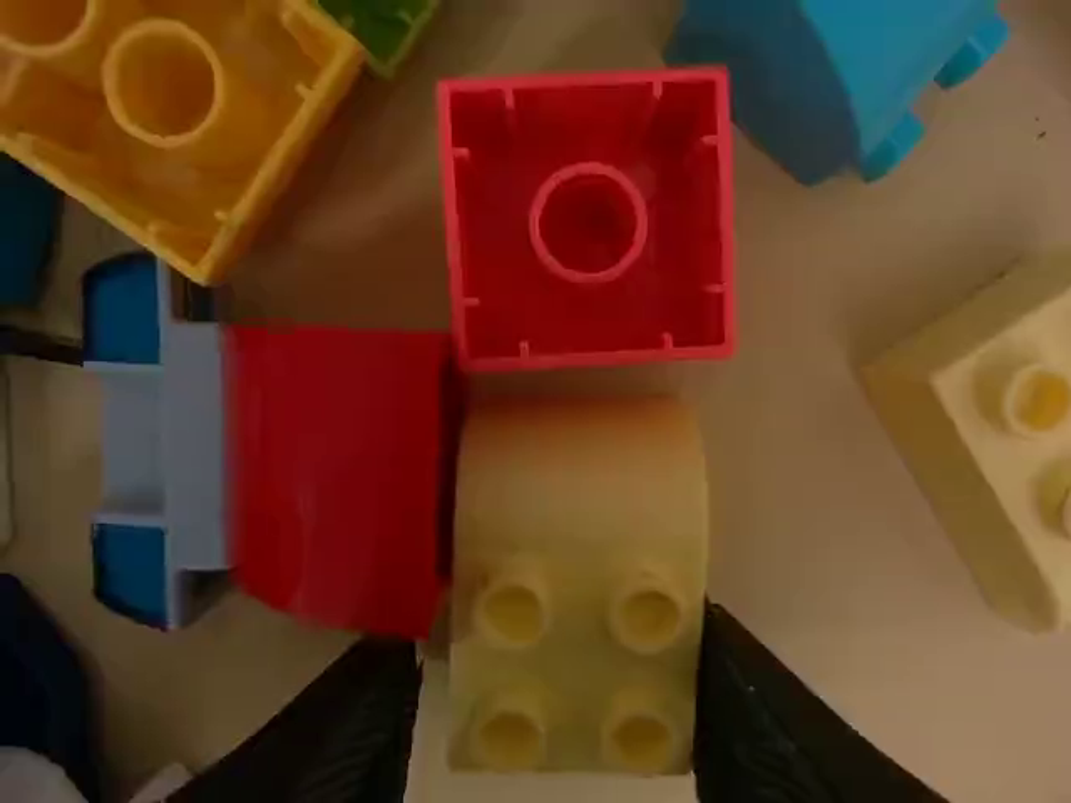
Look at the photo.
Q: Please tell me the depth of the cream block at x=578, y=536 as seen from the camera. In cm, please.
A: 7.8 cm
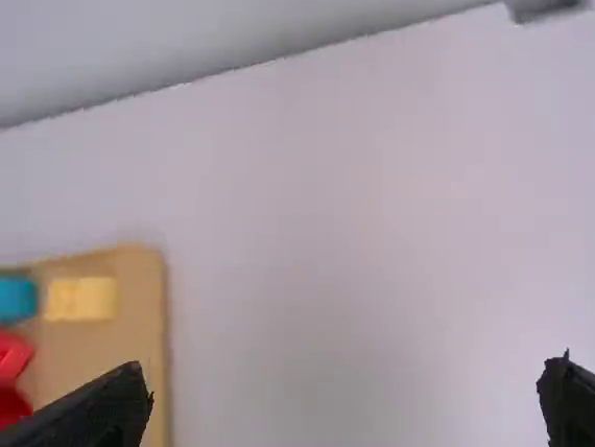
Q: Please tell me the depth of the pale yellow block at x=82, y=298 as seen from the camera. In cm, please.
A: 31.7 cm
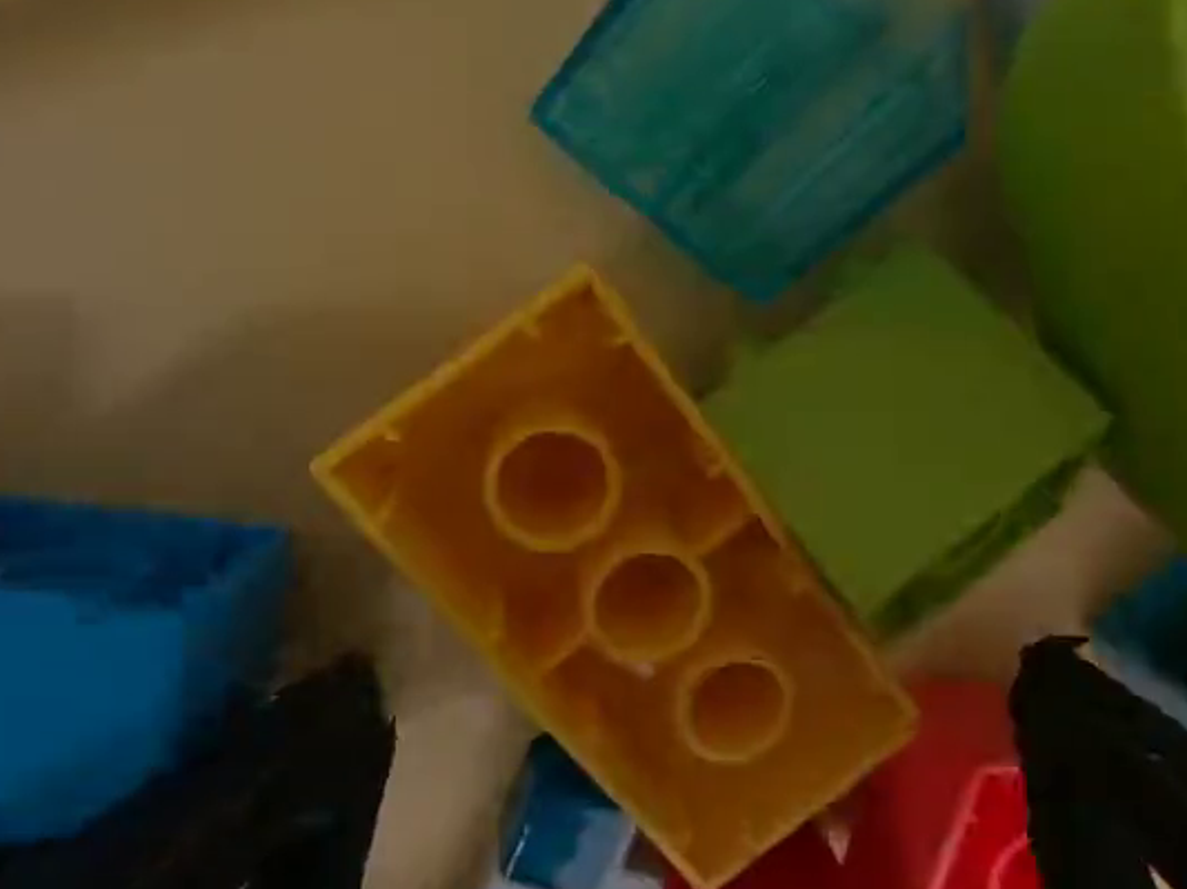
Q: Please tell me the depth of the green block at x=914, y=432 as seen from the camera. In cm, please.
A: 9.2 cm
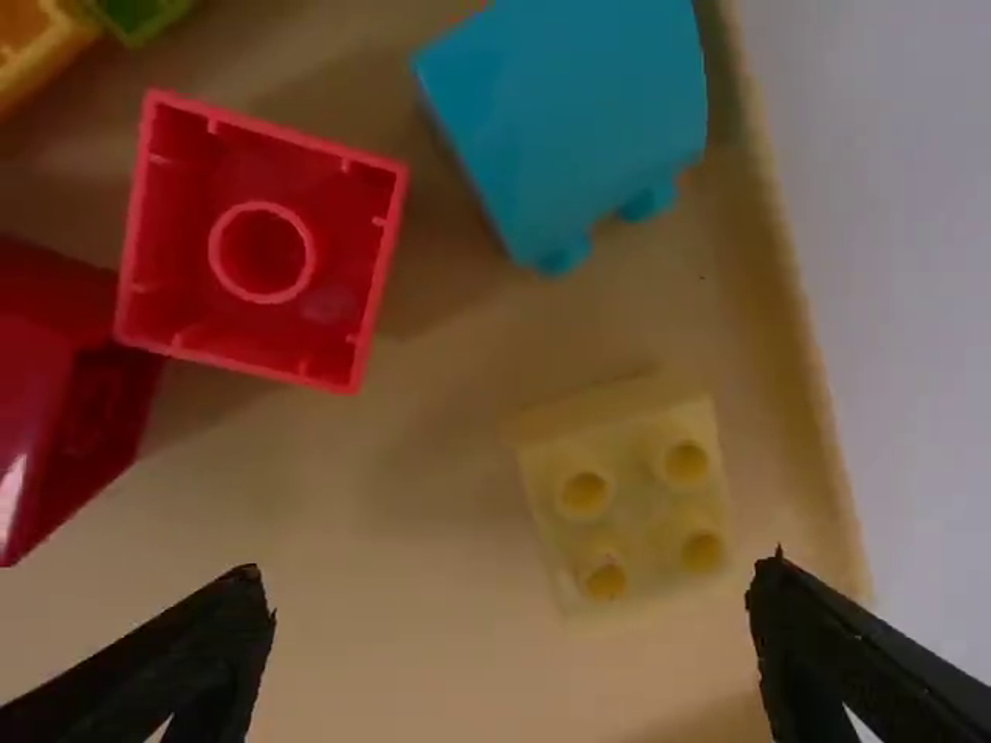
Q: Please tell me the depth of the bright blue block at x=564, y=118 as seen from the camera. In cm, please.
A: 7.4 cm
